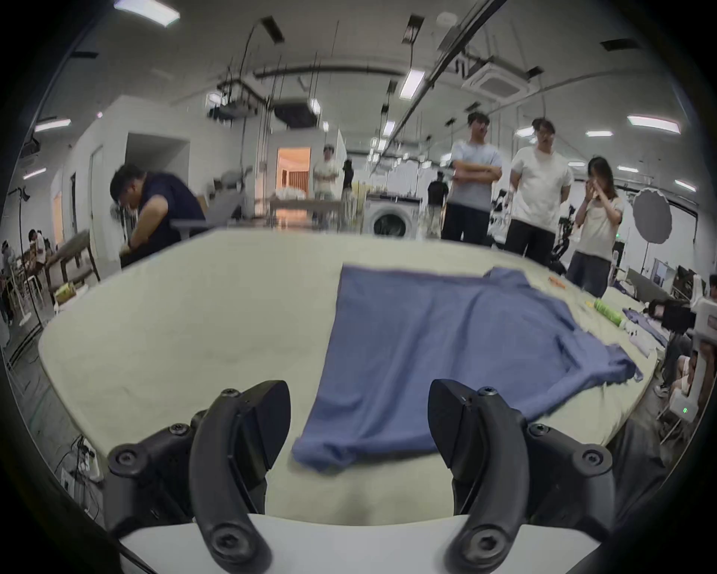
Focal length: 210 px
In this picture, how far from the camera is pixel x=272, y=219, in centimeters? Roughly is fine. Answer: 221 cm
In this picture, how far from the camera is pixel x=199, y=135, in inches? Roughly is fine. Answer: 134 in
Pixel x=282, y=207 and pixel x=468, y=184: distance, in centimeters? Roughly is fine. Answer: 179 cm
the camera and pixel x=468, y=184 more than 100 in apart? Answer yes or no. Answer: No
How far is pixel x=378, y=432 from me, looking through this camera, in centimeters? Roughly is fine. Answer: 18 cm
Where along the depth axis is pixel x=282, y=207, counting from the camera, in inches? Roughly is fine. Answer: 80 in
